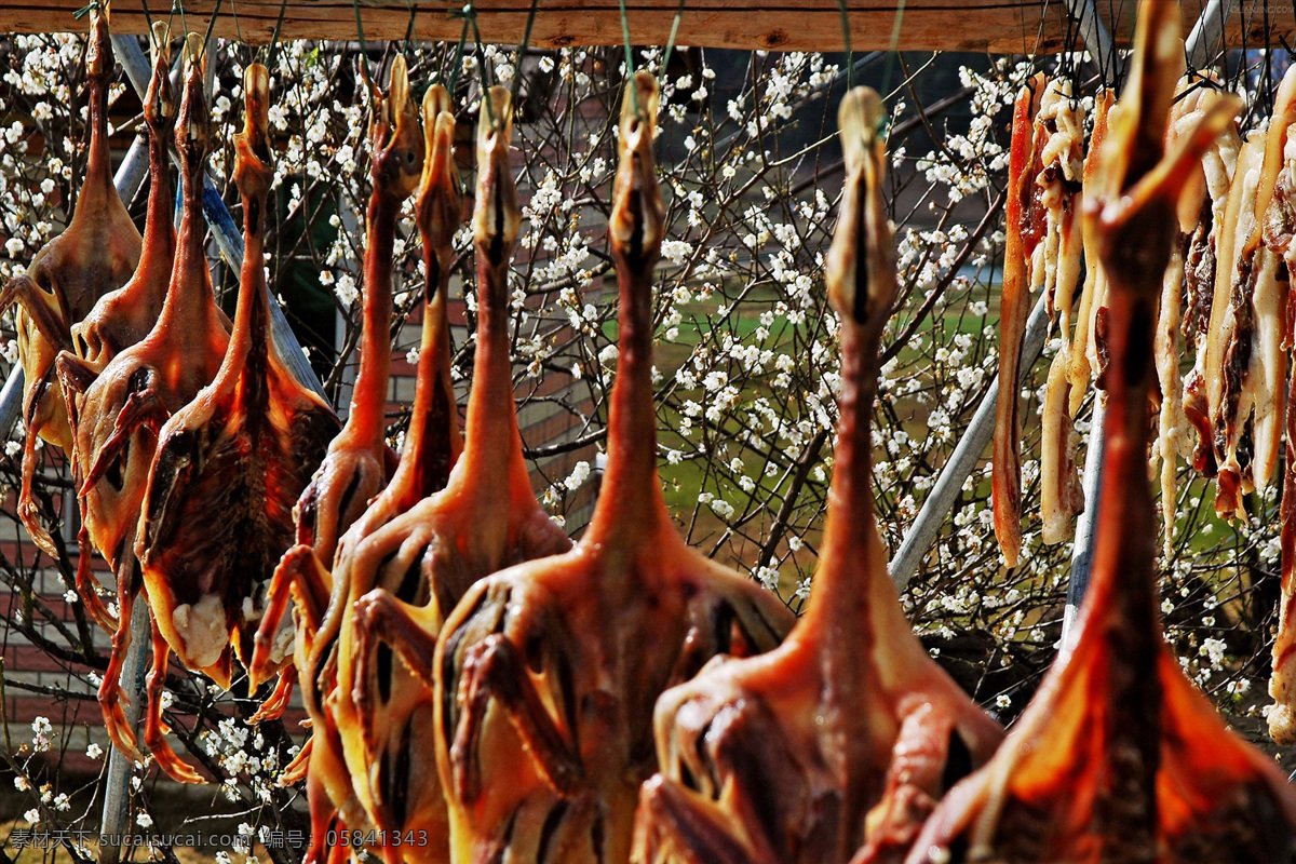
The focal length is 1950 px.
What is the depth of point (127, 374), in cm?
170.4
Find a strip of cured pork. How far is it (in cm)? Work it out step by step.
Pixel: (1013, 319)
Edges: (1006, 559), (1033, 78)
Size in pixels = √((1033 - 1006)² + (559 - 78)²) = 482 px
True size ≈ 43.7 cm
Depth = focal length · true size / size in pixels = 1950 · 43.7 / 482 = 176.8 cm
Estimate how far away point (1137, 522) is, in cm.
104.0
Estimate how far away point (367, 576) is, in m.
1.384
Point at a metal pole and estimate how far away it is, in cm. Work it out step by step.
Pixel: (225, 229)
Edges: (118, 35), (325, 397)
Size in pixels = √((325 - 118)² + (397 - 35)²) = 417 px
True size ≈ 45.0 cm
Depth = focal length · true size / size in pixels = 1950 · 45.0 / 417 = 210.4 cm
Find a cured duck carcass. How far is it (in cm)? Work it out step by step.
Pixel: (147, 408)
Edges: (110, 734), (199, 40)
Size in pixels = √((199 - 110)² + (734 - 40)²) = 700 px
True size ≈ 61.7 cm
Depth = focal length · true size / size in pixels = 1950 · 61.7 / 700 = 171.9 cm
